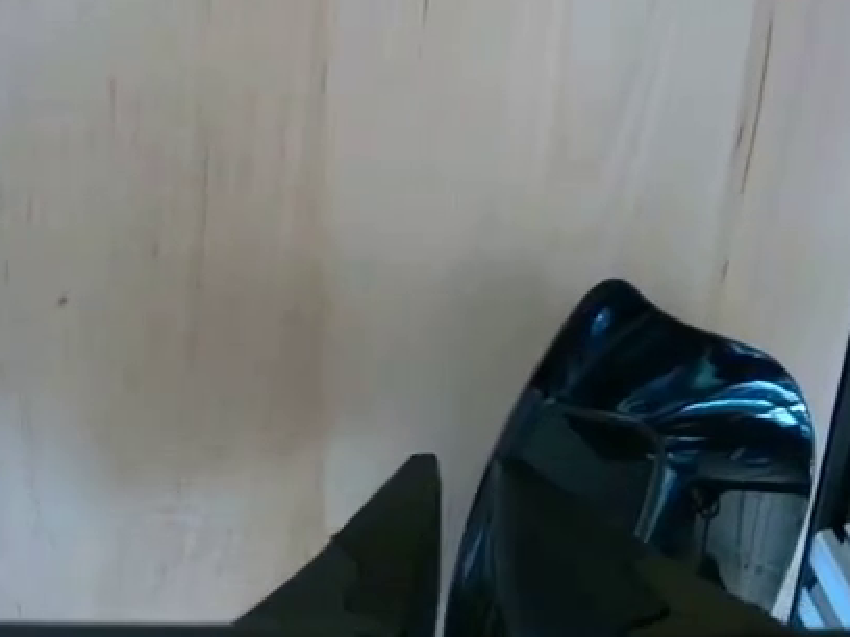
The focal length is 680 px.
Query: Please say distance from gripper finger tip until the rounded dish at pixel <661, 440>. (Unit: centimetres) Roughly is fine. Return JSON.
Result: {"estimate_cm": 4}
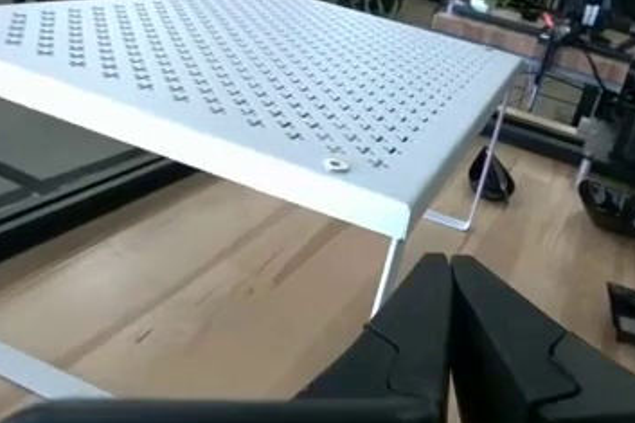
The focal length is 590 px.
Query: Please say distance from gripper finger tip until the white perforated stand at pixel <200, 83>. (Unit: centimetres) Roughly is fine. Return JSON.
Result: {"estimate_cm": 17}
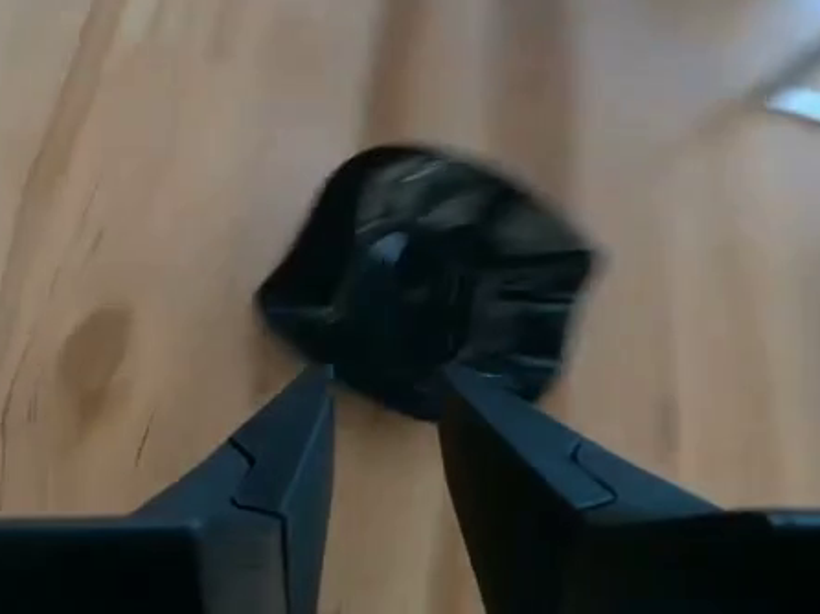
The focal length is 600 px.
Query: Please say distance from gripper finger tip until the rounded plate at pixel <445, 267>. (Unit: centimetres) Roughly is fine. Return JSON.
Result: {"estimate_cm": 8}
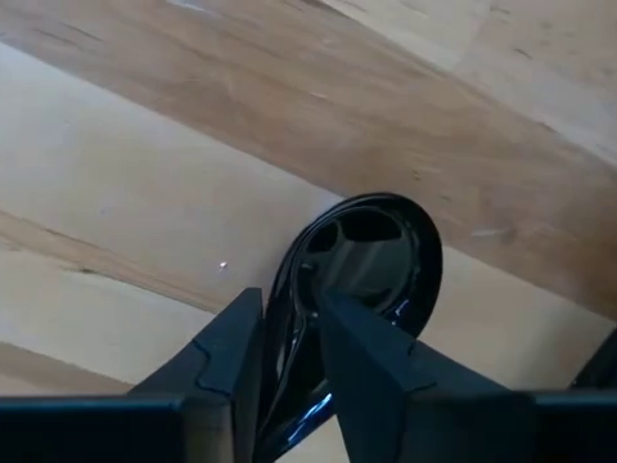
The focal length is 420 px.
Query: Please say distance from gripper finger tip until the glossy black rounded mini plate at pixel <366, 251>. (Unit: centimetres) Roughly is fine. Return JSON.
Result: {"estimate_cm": 3}
